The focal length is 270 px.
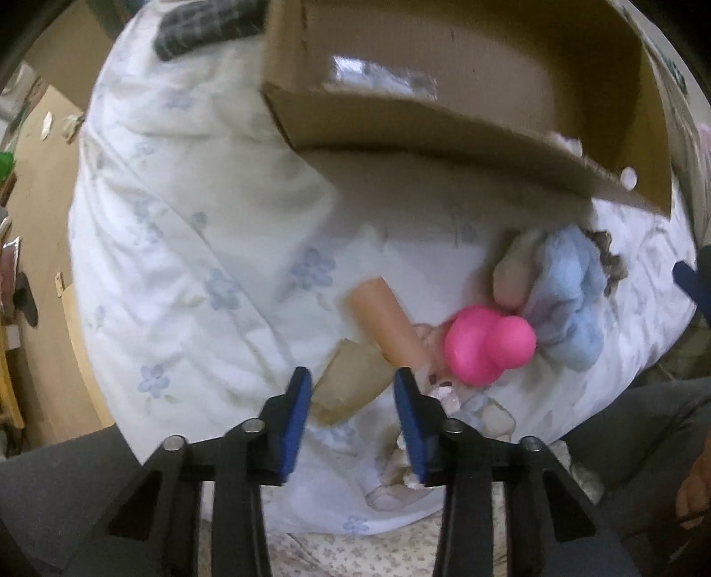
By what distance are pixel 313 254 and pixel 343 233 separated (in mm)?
20

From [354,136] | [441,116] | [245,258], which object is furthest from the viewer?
[245,258]

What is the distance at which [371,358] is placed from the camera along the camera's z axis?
12.9 cm

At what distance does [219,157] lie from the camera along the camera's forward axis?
0.13 metres

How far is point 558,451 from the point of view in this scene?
0.17 m

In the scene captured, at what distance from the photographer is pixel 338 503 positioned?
0.14m

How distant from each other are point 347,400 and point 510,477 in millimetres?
79

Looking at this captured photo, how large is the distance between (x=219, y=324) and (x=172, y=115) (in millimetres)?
151

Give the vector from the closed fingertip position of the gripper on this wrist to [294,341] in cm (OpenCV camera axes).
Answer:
(-3.0, -1.4, 1.0)

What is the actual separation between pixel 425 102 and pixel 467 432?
98mm

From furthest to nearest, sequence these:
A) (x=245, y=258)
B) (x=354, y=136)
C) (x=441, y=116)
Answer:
(x=245, y=258)
(x=354, y=136)
(x=441, y=116)

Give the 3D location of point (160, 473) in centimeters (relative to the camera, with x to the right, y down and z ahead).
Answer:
(-5.5, 4.9, 5.2)

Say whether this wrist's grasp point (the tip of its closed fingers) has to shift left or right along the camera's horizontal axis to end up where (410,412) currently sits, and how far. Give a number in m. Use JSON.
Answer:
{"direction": "right", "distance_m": 0.020}

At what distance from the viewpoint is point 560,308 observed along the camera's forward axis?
114mm

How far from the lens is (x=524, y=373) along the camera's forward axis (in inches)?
6.29

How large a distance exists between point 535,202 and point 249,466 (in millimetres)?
232

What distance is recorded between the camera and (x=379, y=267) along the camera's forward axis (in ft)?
0.48

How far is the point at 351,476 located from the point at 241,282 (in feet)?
0.42

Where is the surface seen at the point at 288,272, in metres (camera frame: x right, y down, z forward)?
(-0.033, -0.015, 0.139)

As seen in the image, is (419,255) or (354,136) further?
(419,255)

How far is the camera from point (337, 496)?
0.468ft

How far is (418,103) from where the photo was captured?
61mm

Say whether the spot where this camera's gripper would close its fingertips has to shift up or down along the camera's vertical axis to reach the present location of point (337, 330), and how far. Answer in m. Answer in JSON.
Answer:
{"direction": "up", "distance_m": 0.020}

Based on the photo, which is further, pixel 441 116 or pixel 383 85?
pixel 383 85

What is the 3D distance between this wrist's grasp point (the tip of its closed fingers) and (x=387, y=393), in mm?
30

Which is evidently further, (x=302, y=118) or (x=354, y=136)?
(x=354, y=136)

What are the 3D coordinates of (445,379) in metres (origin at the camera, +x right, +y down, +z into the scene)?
(0.055, 0.046, 0.151)
